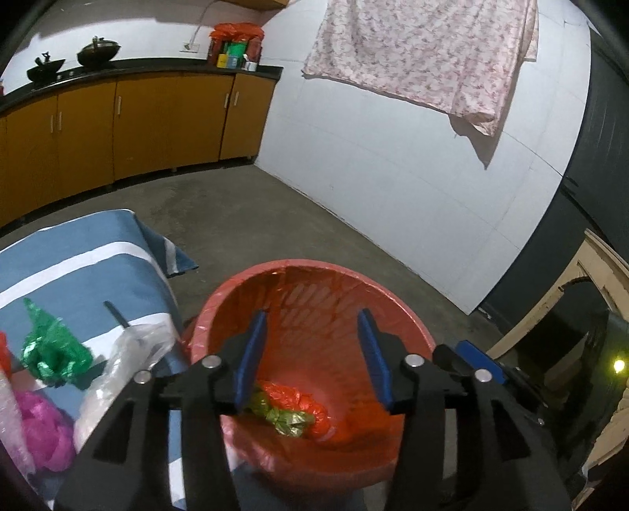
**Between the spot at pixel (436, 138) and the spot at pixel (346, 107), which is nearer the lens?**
spot at pixel (436, 138)

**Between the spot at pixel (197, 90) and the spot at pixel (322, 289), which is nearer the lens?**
spot at pixel (322, 289)

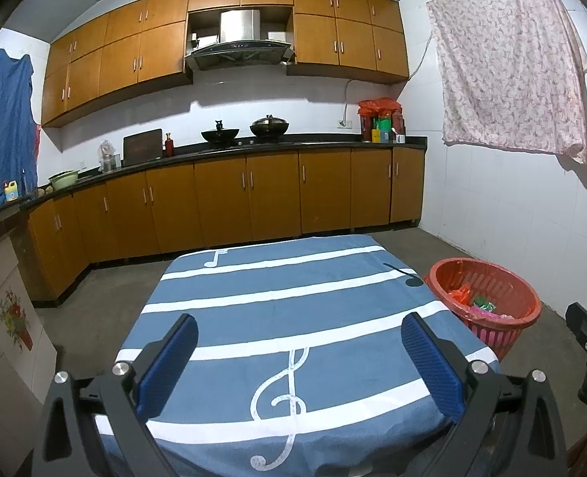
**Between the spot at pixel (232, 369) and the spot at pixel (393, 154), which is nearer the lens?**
spot at pixel (232, 369)

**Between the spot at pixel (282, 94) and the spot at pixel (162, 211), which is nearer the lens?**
spot at pixel (162, 211)

